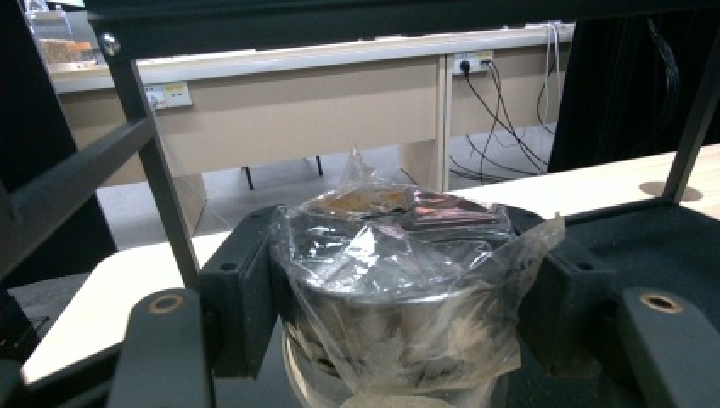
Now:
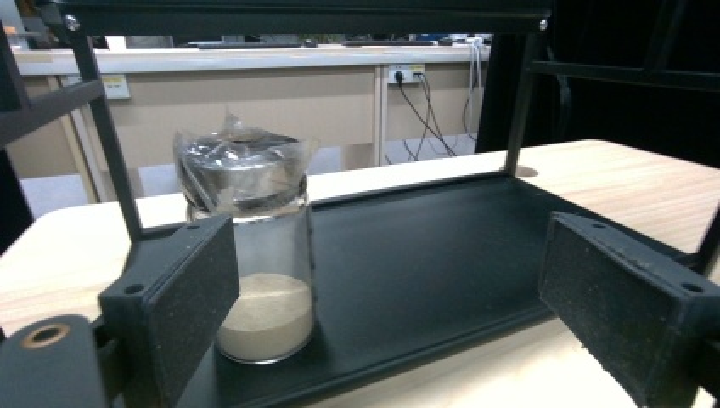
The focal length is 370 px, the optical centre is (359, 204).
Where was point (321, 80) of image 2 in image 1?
[381, 75]
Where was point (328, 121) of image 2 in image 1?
[388, 118]
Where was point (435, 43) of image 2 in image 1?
[505, 26]
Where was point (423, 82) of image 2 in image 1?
[492, 71]
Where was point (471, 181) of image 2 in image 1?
[619, 213]
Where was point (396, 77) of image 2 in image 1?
[462, 67]
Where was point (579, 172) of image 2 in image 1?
out of view
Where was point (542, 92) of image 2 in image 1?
[640, 74]
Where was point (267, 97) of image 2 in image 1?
[325, 96]
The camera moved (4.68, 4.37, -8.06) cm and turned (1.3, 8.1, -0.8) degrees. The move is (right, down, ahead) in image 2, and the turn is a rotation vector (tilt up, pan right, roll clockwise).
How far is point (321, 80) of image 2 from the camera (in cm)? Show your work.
Match in image 1: (381, 75)
Lens distortion: small
With the camera's turn undone = (381, 75) rotated by (-1.3, -8.1, 0.8) degrees = (330, 84)
Parallax in x = 330 − 321 = 9 px, too small to triangulate
Depth by eye ≈ 154.6 cm
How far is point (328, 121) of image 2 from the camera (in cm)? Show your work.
Match in image 1: (388, 118)
Lens distortion: small
With the camera's turn undone = (388, 118) rotated by (-1.3, -8.1, 0.8) degrees = (337, 127)
Parallax in x = 337 − 328 = 9 px, too small to triangulate
Depth by eye ≈ 163.1 cm
